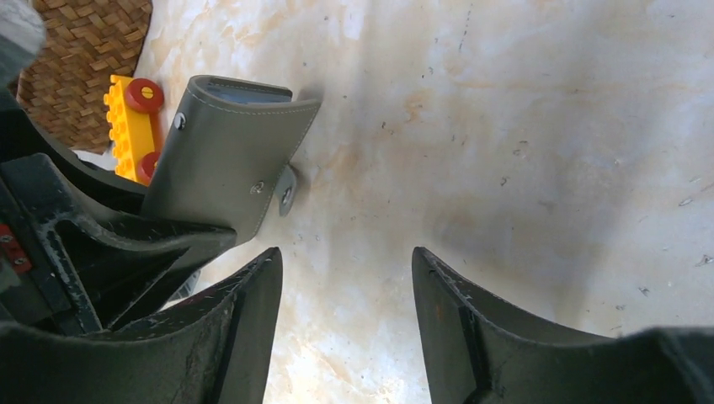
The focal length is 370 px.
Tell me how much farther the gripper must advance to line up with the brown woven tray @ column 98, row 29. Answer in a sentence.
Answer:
The brown woven tray @ column 98, row 29 is 223 mm ahead.
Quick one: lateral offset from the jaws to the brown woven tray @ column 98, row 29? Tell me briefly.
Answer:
Roughly 210 mm left.
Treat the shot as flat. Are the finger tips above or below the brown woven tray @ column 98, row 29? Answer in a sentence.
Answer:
The finger tips appear below the brown woven tray @ column 98, row 29 in the shot.
